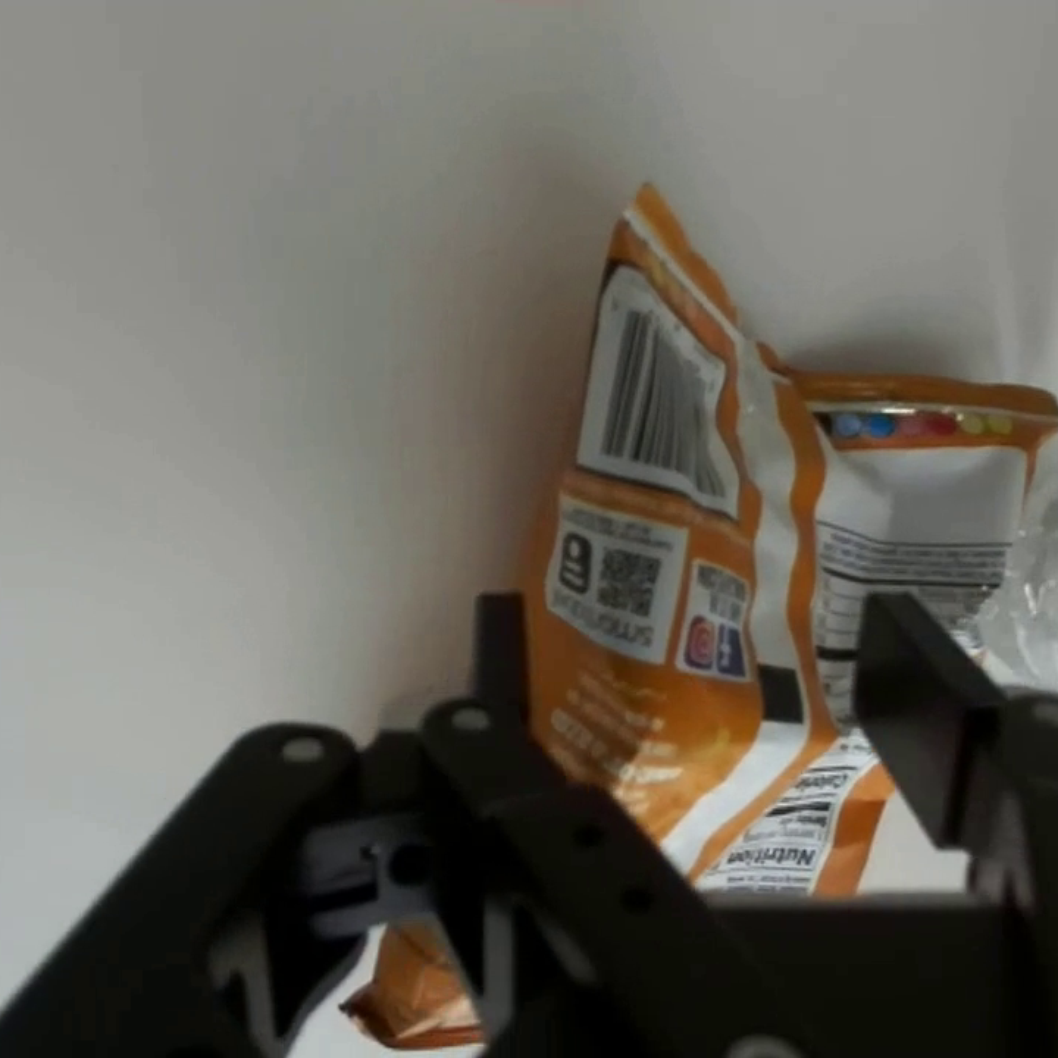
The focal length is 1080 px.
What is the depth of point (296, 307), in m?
0.181
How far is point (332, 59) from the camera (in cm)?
17.6
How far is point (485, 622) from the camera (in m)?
0.150
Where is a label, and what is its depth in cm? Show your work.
Position in the image: (616, 567)
Edges: (599, 643), (626, 514)
Apparent size = √((626 - 599)² + (643 - 514)²) = 132 px
Physical size ≈ 2.0 cm
Depth = focal length × physical size / apparent size = 1080 × 2.0 / 132 = 16.4 cm
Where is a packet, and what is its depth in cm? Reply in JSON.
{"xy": [779, 490], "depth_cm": 18.8}
